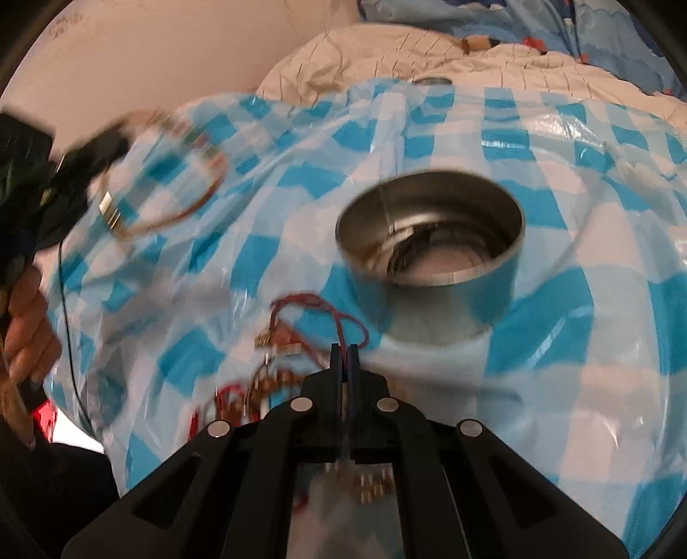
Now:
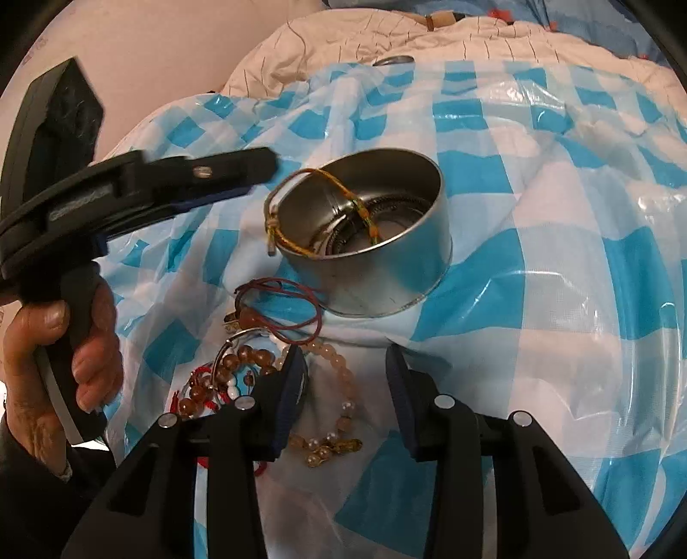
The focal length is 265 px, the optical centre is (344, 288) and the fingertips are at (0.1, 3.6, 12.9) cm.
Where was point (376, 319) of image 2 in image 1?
[442, 349]
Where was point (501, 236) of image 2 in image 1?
[567, 275]
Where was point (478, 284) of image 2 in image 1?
[549, 322]
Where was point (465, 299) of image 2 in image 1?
[538, 336]
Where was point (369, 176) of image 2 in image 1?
[431, 198]
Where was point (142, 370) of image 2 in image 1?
[155, 379]
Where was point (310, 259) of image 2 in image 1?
[376, 279]
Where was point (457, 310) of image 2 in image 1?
[530, 347]
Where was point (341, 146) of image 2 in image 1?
[392, 163]
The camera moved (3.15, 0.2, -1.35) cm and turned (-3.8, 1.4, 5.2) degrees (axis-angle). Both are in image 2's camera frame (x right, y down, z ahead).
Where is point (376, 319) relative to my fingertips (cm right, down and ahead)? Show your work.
Match in image 1: (442, 349)
Lens distortion: too large to triangulate
Depth ≈ 13.9 cm
Right of the camera = (x − centre x) × depth ÷ focal length = (376 − 344) × 13.9 ÷ 265 = 1.7 cm
Down from the camera = (y − centre y) × depth ÷ focal length = (319 − 288) × 13.9 ÷ 265 = 1.6 cm
From the fingertips = (right, down, depth) − fingertips = (1.7, 1.6, 13.9) − (0.1, 3.6, 12.9) = (1.6, -2.0, 1.0) cm
Is that point where the fingertips would close? maybe
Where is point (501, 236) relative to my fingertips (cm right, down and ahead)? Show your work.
Match in image 1: (567, 275)
Lens distortion: too large to triangulate
Depth ≈ 11.5 cm
Right of the camera ≈ 7.9 cm
Down from the camera ≈ -2.6 cm
From the fingertips = (right, down, depth) − fingertips = (7.9, -2.6, 11.5) − (0.1, 3.6, 12.9) = (7.8, -6.2, -1.4) cm
Is that point where the fingertips would close? no
